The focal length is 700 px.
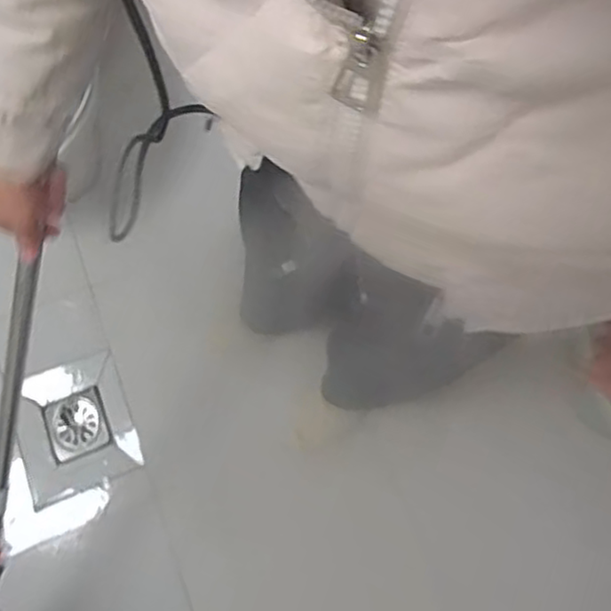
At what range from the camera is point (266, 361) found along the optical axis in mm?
1278

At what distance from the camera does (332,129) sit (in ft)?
0.786

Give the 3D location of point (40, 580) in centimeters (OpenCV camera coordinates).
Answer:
(-43.8, 43.1, 118.7)

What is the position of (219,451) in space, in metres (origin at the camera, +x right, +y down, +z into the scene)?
(-0.157, 0.237, 1.257)

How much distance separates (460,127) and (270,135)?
0.276 ft

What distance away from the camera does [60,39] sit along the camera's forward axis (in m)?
0.444

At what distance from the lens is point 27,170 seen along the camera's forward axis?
512 mm

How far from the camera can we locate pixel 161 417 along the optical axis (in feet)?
4.174

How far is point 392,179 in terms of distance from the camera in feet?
0.811

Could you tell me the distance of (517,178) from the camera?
0.219m

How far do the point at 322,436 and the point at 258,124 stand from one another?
1.042m

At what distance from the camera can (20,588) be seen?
1.167m

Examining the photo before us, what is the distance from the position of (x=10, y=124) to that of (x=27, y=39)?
70 millimetres

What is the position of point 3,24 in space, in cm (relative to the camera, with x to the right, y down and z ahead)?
(-20.7, -19.2, 43.2)

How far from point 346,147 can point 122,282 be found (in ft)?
3.585

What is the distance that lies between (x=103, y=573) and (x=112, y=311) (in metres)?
0.437

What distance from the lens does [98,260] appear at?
1254 mm
